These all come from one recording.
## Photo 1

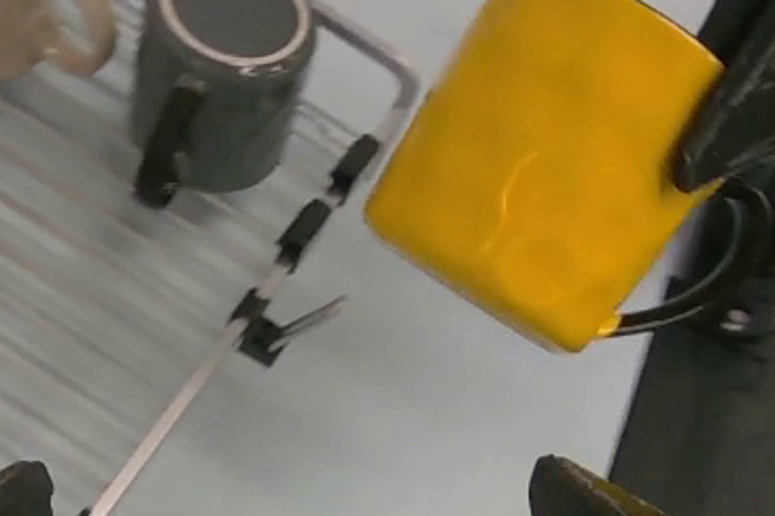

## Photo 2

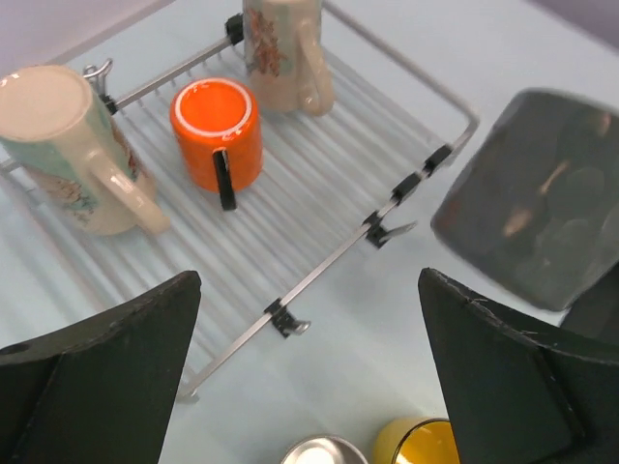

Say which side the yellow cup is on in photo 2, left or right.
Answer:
right
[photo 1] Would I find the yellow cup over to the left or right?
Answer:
right
